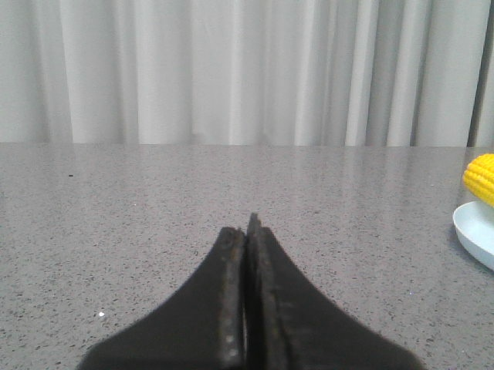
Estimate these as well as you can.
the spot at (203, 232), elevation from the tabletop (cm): 0
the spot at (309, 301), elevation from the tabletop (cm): 12
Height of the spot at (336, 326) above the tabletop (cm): 13
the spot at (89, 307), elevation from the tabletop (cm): 0
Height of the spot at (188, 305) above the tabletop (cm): 12
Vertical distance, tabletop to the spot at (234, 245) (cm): 12
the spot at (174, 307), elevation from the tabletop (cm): 12
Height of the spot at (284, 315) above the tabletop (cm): 12
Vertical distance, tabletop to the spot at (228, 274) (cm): 12
